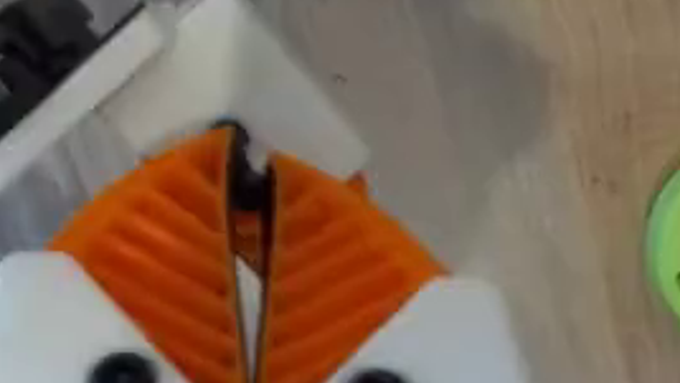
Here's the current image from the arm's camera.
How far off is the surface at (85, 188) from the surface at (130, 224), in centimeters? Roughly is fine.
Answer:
24 cm
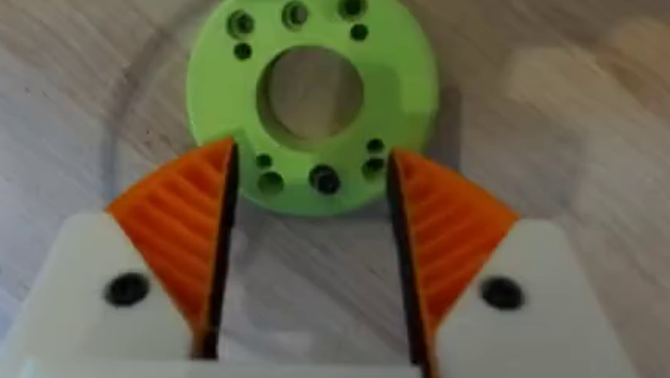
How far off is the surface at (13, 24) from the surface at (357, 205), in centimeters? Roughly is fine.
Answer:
16 cm
